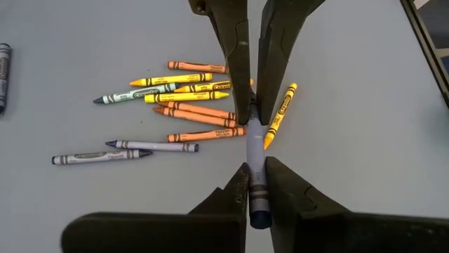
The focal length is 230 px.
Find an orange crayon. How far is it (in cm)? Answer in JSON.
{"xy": [172, 112], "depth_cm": 24.4}
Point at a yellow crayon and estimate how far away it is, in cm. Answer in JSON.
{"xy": [289, 95], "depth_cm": 26.5}
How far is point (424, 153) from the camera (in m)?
0.261
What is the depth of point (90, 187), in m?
0.212
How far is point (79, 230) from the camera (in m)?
0.035
